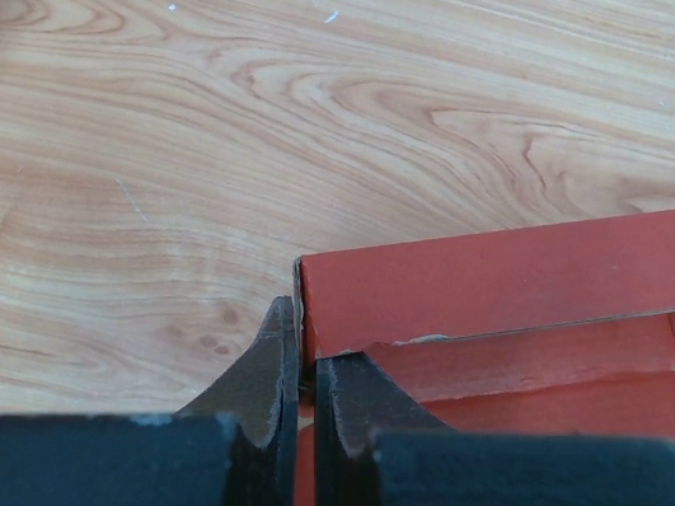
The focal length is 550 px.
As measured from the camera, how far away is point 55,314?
0.576 ft

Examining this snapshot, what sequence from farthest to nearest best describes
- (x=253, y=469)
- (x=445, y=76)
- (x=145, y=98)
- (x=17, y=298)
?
1. (x=445, y=76)
2. (x=145, y=98)
3. (x=17, y=298)
4. (x=253, y=469)

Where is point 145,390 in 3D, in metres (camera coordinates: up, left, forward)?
(-0.044, 0.061, 0.173)

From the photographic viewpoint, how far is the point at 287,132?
0.675 feet

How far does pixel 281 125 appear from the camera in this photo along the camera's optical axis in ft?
0.68

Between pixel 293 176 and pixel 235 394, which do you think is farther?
pixel 293 176

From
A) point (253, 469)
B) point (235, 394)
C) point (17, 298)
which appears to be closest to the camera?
point (253, 469)

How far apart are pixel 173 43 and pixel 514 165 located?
140 mm

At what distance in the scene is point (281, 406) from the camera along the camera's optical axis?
8.1 cm

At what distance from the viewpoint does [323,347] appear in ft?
0.33

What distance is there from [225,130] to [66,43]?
0.234ft

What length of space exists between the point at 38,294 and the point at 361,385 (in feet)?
0.44

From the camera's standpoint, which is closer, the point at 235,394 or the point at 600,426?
the point at 235,394

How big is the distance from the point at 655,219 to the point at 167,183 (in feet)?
0.49

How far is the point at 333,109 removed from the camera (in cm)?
21.1

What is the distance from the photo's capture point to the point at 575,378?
186 mm

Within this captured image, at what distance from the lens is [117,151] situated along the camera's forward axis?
195 mm

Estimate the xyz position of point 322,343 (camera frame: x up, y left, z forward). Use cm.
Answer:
(-1.7, 0.3, 10.2)

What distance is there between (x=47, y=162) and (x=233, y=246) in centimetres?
7.3

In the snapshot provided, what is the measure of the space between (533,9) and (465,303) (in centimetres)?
18.5

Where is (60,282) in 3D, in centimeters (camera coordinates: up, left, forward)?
(-1.0, 9.3, 17.9)

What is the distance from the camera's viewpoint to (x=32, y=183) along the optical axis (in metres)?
0.19
